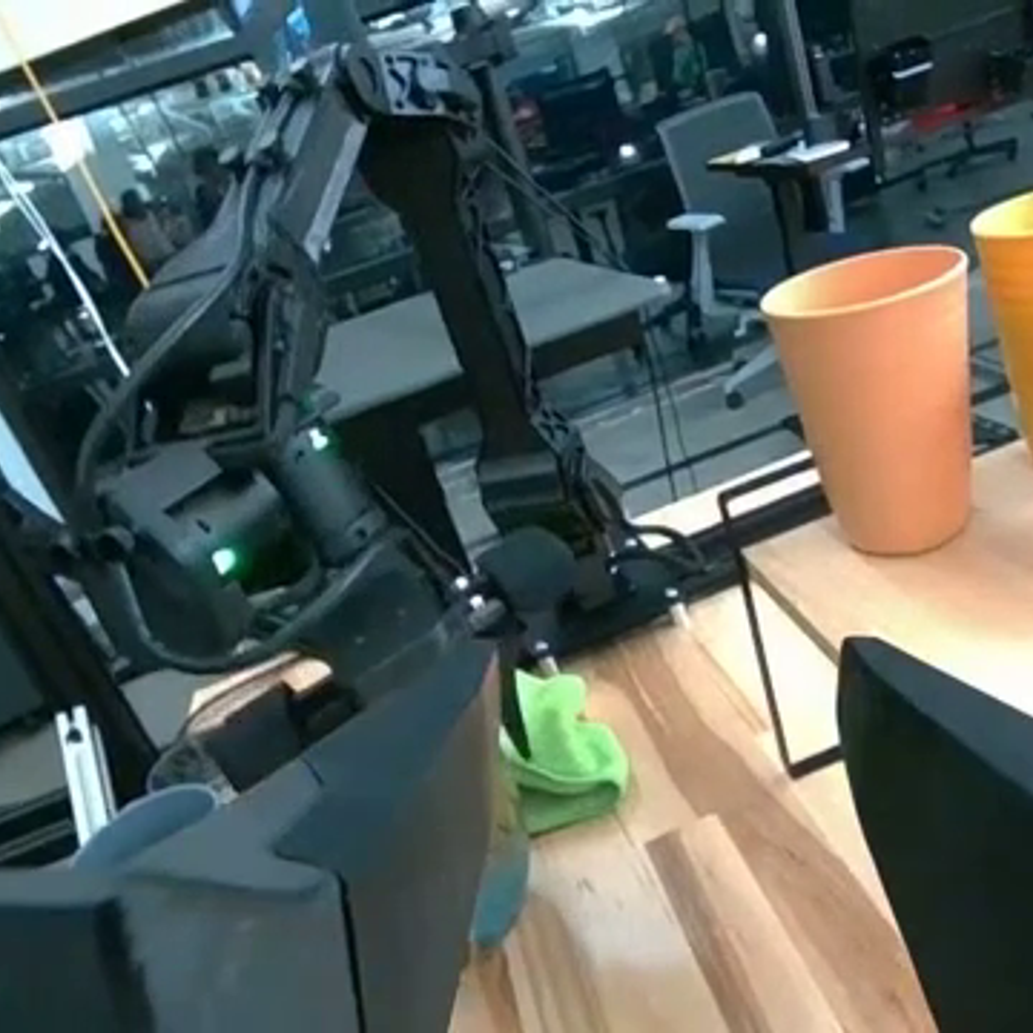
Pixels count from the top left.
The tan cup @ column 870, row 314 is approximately 7.3cm in width.
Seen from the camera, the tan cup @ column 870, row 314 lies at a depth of 37.0cm.
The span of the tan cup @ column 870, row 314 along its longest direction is 13.7cm.
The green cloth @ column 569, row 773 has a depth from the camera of 57.1cm.
